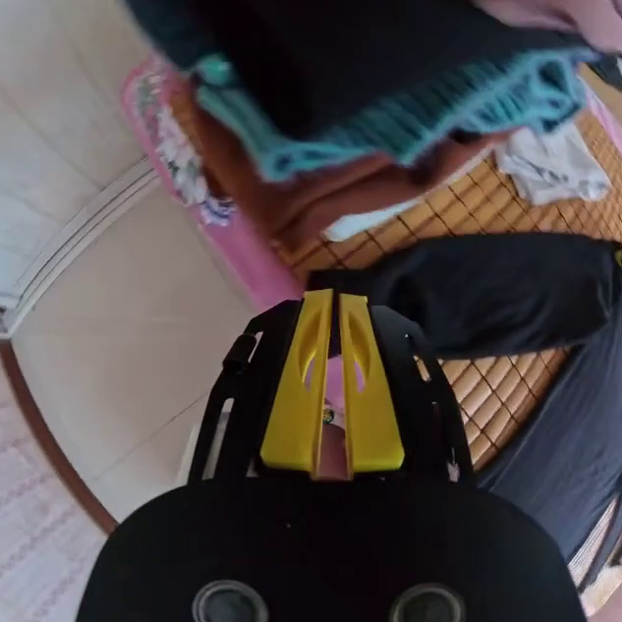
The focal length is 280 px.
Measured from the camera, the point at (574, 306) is 289 mm away.
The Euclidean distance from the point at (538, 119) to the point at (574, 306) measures 299 mm.
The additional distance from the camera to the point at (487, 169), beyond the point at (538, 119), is 171 mm.
